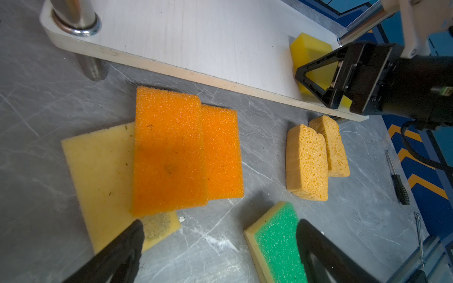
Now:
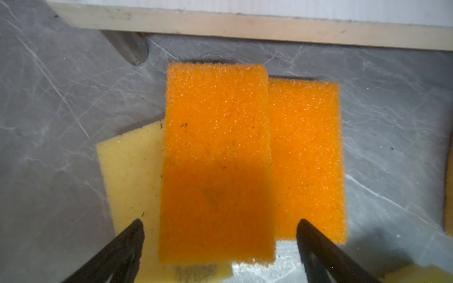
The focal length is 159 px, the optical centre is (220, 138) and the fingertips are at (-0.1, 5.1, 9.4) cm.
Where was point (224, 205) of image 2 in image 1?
[177, 174]
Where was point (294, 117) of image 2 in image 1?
[215, 127]
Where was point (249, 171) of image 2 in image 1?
[192, 154]
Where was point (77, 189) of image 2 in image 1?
[22, 187]
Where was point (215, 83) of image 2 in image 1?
[169, 102]
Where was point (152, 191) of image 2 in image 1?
[118, 175]
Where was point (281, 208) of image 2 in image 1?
[210, 180]
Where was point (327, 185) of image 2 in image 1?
[233, 165]
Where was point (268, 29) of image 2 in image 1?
[200, 79]
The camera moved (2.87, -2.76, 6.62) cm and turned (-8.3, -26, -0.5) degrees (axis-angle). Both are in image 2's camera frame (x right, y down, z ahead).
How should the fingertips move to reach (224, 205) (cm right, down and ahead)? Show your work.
Match in image 1: (177, 174)
Lens distortion: small
Corrected for the turn = (177, 174) rotated by (8.3, 26, 0.5) degrees = (251, 150)
Disparity in y = 150 - 205 = -55 px
Pixels from centre = 150 - 138 = 12 px
Depth = (focal length * move down - pixels from centre * move ahead) / disparity = (159 * (-2.76) - 12 * 6.62) / (-55) = (-438.84 - 79.44) / (-55) = -518.28 / (-55) = 9.4 cm
Right of the camera: about 0.2 cm
Down from the camera: about 3.7 cm
Offset = (right, down, depth) - fingertips = (0.2, 3.7, 9.4) - (-0.1, 5.1, 9.4) = (0.3, -1.4, 0.0) cm
Would the fingertips close on that exact spot? maybe
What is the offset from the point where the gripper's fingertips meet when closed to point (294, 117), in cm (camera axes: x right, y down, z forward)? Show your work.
Match in image 1: (215, 127)
Lens distortion: small
Corrected for the turn = (215, 127) rotated by (8.3, 26, 0.5) degrees = (293, 101)
Disparity in y = 101 - 117 = -16 px
Pixels from centre = 101 - 138 = -37 px
Depth = (focal length * move down - pixels from centre * move ahead) / disparity = (159 * (-2.76) - (-37) * 6.62) / (-16) = (-438.84 - (-244.94)) / (-16) = -193.9 / (-16) = 12.1 cm
Right of the camera = (x - centre x) * depth / focal length = (294 - 220) * 12.1 / 159 = 5.6 cm
Down from the camera = (y - centre y) * depth / focal length = (117 - 138) * 12.1 / 159 = -1.6 cm
Offset = (right, down, depth) - fingertips = (5.6, -1.6, 12.1) - (-0.1, 5.1, 9.4) = (5.7, -6.7, 2.7) cm
Would the fingertips close on that exact spot? no
